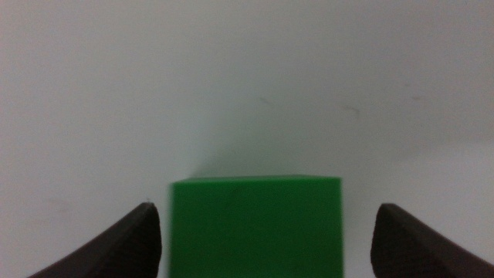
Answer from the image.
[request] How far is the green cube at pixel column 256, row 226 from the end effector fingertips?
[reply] roughly 1.4 cm
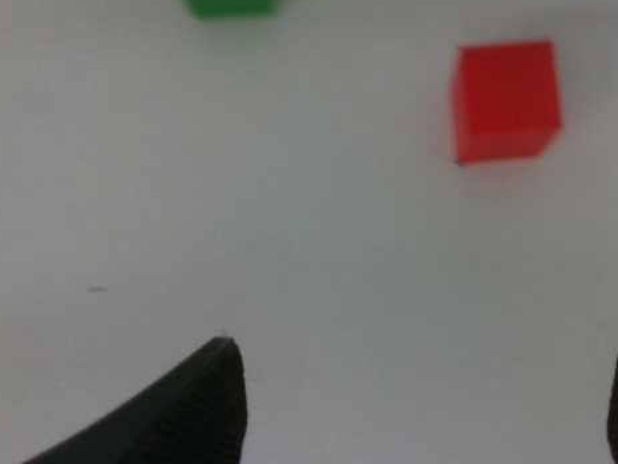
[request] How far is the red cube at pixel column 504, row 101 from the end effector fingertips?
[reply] roughly 21.5 cm
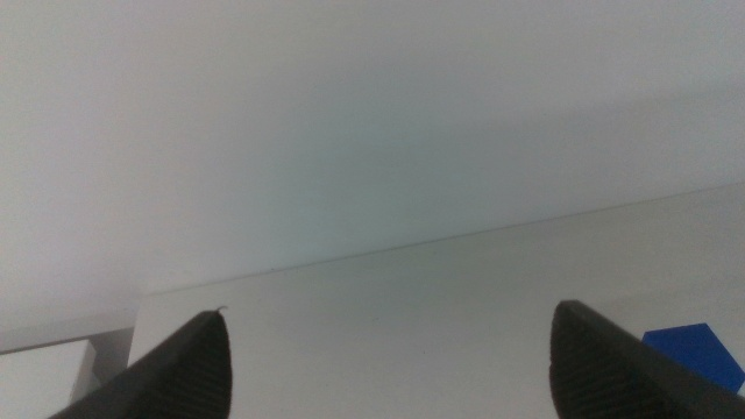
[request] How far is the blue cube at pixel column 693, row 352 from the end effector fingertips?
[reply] roughly 38.7 cm
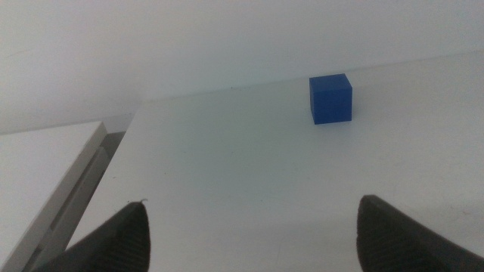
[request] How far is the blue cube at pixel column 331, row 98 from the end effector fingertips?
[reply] roughly 35.4 cm
